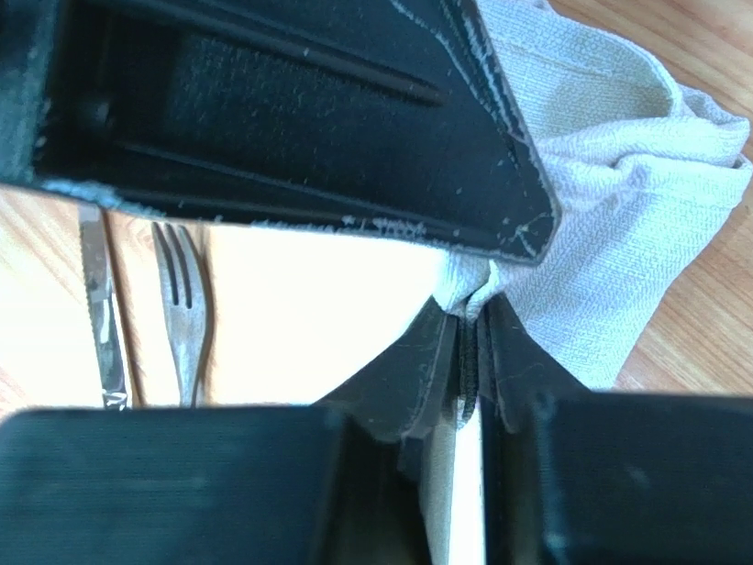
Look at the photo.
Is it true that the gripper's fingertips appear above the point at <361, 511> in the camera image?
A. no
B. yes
B. yes
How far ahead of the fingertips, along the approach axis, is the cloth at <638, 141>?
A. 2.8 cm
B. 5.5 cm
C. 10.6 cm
A. 2.8 cm
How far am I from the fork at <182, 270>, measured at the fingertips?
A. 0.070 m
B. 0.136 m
B. 0.136 m
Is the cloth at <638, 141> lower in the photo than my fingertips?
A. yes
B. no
B. no
